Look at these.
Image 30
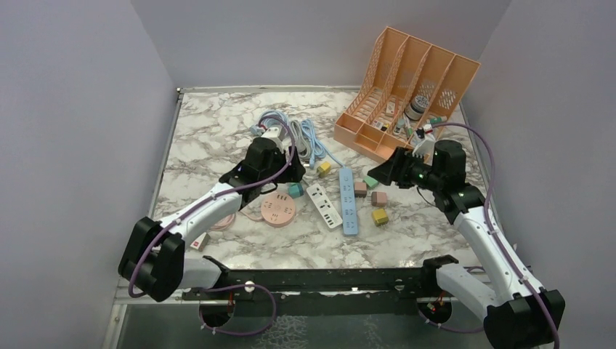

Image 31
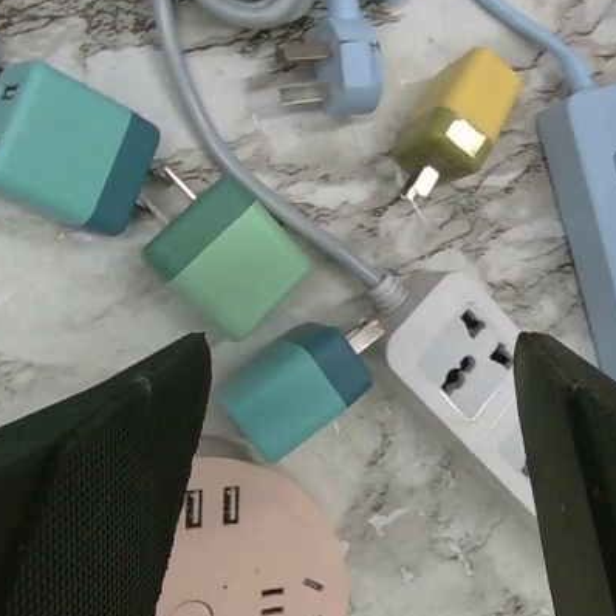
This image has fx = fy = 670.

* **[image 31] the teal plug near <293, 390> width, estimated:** 3.2 cm.
